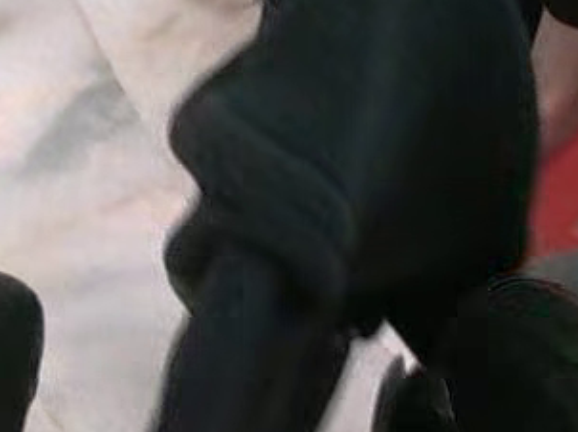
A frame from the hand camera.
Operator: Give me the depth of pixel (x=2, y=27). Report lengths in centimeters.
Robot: 102.7 cm
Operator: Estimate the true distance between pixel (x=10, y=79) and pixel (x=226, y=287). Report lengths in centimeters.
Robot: 98.2 cm
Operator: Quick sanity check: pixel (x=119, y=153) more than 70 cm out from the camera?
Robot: yes
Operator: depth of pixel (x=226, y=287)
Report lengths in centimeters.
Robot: 8.9 cm
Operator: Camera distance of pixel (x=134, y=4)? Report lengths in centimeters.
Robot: 110.2 cm
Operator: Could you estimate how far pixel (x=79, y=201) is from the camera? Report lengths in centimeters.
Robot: 91.9 cm
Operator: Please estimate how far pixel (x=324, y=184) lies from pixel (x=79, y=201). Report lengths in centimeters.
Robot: 86.5 cm
